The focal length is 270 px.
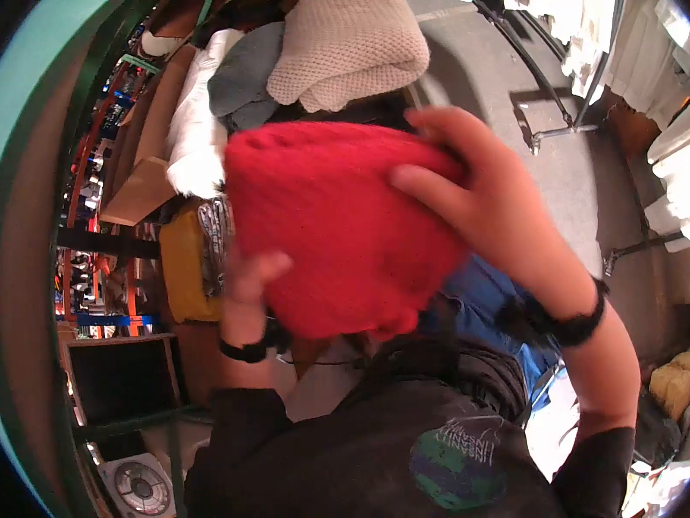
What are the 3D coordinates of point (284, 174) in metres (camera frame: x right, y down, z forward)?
(-0.038, -0.052, 0.156)

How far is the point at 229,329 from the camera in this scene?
30.6 cm

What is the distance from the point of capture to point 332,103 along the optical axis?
45.1 cm

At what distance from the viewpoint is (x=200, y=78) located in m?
0.543

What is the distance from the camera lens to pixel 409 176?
6.24 inches

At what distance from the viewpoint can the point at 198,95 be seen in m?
0.532

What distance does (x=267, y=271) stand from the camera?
0.234m

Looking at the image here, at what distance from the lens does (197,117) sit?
0.542 m

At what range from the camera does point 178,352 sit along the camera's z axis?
118.0 cm

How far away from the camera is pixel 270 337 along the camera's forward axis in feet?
1.110

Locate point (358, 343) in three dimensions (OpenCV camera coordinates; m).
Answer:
(0.035, 0.229, 0.690)
